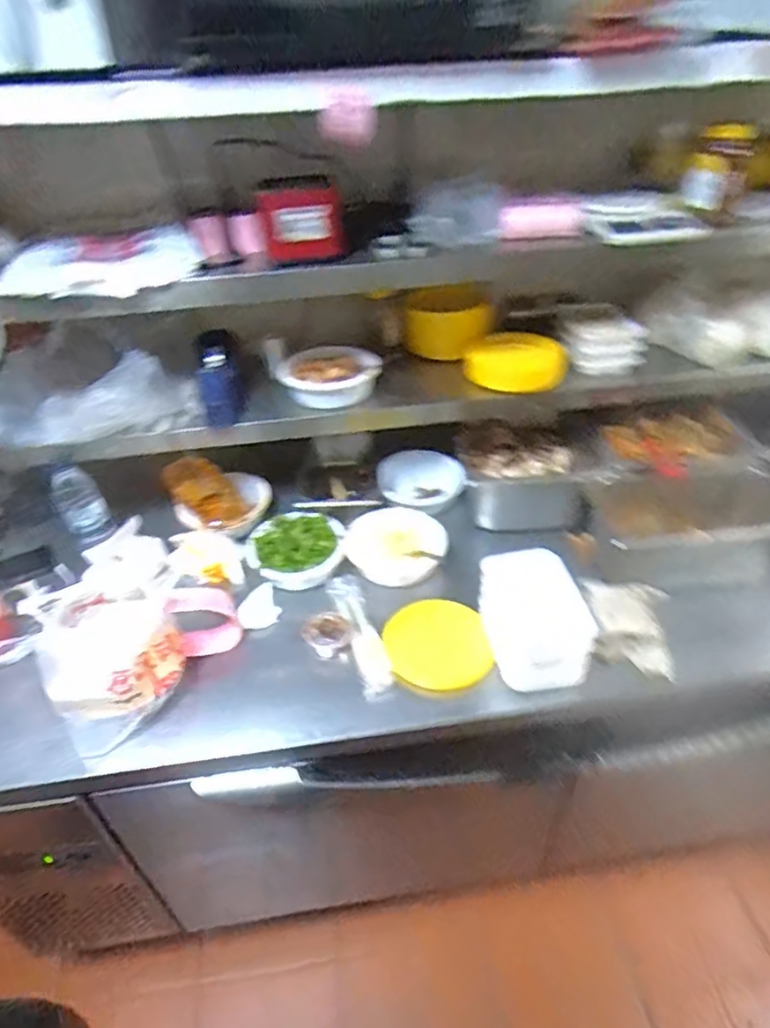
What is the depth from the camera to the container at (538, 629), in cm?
90.1
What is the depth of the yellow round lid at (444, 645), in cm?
96.2
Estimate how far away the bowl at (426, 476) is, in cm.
128.6
